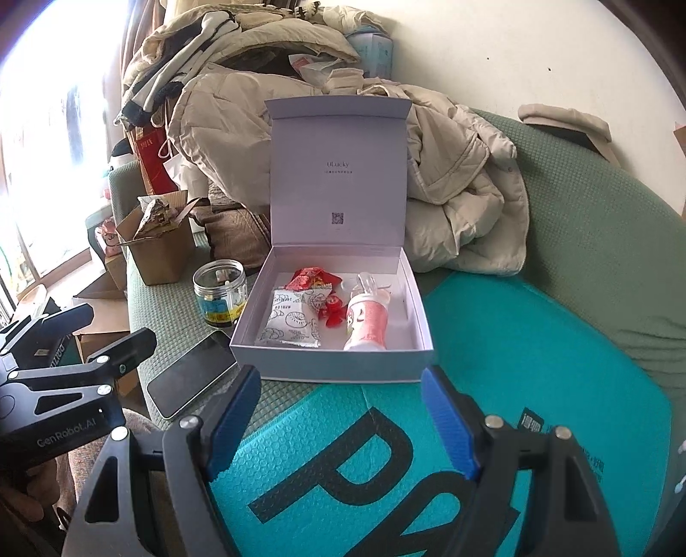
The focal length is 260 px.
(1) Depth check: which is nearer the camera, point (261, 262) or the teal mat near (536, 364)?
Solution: teal mat near (536, 364)
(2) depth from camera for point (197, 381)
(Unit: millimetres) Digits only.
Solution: 286
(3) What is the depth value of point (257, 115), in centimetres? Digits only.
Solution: 39.0
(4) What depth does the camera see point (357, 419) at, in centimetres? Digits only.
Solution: 26.5
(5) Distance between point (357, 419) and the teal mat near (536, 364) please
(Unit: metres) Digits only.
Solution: 0.280
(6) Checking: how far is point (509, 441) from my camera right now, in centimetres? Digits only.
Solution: 6.1
